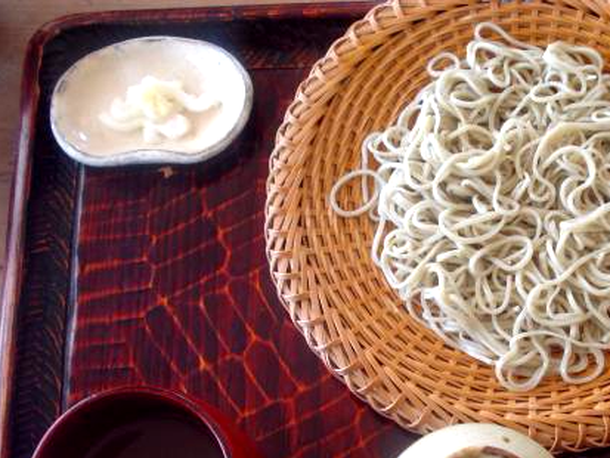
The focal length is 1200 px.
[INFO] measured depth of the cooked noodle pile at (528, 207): 63cm.
